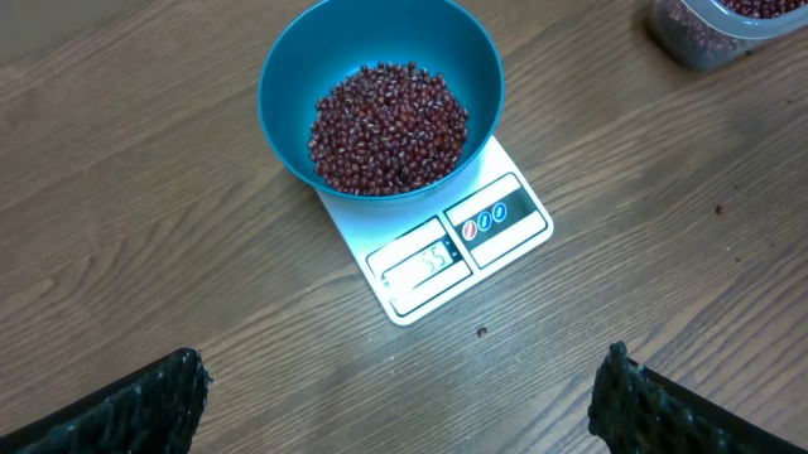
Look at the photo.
is the gripper right of the round blue bowl located at (288, 78)
Yes

How far must the jaws travel forward to reach the level of the flat white scale located at (461, 254) (centimeters)? Number only.
21.3

How much do the fingers need to go left or right to get in line with the flat white scale located at (461, 254) (centimeters)? Number only. Use signs: + is right.
4.5

Find how much the round blue bowl located at (288, 78) is above or below the end effector axis, per the wrist camera. Report lengths in centimeters. Number only. Use signs: + is up.
3.8

Robot self-check: advance 40 cm in gripper direction; still short of the round blue bowl located at (288, 78)?
No

